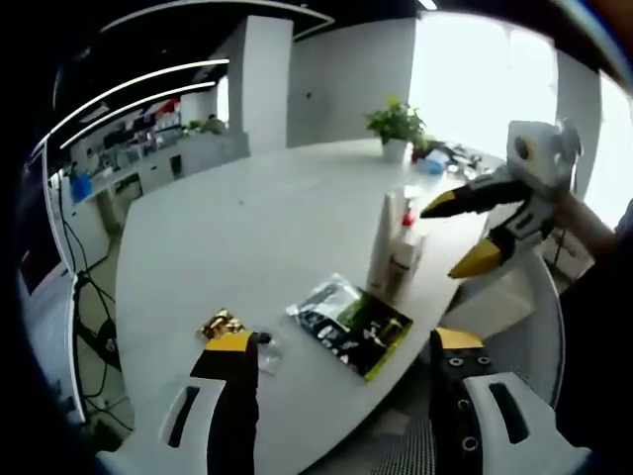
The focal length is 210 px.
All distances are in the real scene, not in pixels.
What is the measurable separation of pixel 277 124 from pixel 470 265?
3.010 metres

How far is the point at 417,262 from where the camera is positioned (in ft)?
0.988

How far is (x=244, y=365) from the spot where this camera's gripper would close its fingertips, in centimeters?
6.5

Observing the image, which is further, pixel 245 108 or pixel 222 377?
pixel 245 108

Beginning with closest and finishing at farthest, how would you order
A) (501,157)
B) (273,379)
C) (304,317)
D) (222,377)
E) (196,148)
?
(222,377) → (273,379) → (304,317) → (196,148) → (501,157)

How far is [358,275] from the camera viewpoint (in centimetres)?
36.9

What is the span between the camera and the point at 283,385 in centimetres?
20.9

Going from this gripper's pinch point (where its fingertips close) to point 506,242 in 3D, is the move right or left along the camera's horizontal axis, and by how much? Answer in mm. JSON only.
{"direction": "right", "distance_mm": 154}

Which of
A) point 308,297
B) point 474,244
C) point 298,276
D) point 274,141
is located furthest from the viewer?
point 274,141

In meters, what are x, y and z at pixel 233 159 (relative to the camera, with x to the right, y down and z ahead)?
(-0.630, -0.514, 1.107)

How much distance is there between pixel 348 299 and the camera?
323mm

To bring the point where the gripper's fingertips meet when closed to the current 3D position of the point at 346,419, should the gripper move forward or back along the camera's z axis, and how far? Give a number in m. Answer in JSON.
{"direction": "forward", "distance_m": 0.054}

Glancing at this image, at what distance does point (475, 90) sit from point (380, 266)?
2411 millimetres

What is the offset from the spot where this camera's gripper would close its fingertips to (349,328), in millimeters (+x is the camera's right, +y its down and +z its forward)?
(21, 69, 156)

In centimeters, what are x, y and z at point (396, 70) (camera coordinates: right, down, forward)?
(69.9, -202.6, 177.0)

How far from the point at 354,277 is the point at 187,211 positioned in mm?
563

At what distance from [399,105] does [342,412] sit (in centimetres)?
127.0

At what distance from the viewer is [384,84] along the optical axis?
1948mm

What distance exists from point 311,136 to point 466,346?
10.946ft

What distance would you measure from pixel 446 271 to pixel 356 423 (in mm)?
324

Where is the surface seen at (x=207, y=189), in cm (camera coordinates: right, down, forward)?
(-49.7, -20.8, 67.9)

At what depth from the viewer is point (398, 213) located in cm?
24.8

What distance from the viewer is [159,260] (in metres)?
0.358

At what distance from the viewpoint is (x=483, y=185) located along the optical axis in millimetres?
176

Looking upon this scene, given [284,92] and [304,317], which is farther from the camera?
[284,92]

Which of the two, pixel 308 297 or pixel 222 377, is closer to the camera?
pixel 222 377

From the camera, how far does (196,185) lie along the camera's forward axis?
2.364 ft
